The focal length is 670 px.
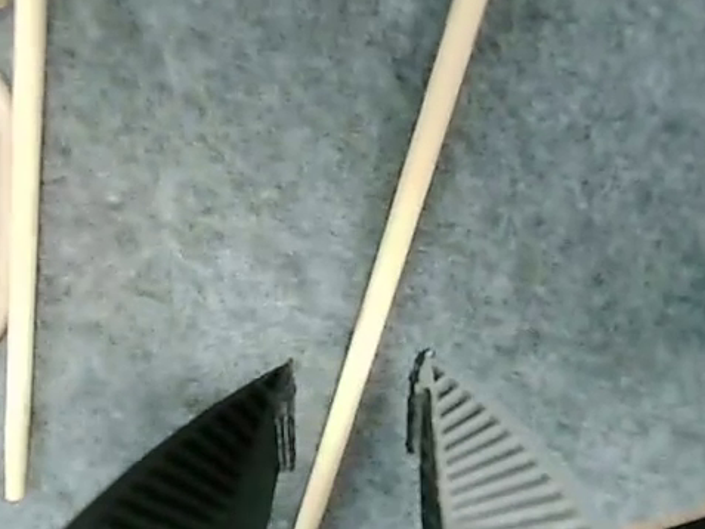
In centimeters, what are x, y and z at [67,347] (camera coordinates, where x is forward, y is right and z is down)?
(15.2, -6.6, 1.9)

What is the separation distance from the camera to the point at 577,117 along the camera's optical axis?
4.72 inches

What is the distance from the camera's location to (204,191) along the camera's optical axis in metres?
0.134

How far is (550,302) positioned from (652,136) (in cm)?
3.5

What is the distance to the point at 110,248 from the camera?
0.141 metres

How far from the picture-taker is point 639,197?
0.123 m

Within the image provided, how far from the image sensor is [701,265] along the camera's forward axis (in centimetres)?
12.5

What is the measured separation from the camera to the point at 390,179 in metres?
0.128

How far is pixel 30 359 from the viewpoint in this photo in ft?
0.503

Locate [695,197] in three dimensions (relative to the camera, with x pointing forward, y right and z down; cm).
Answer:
(12.1, 6.1, -1.2)

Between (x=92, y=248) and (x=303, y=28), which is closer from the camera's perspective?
(x=303, y=28)

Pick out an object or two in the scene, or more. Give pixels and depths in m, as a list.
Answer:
- chopstick (408, 212): 0.129 m

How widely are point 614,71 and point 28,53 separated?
0.107 metres

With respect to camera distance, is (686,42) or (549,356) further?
(549,356)

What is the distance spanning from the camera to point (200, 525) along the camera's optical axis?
89 mm

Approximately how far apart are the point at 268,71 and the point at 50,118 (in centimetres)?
4.6

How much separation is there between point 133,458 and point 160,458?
0.209 ft
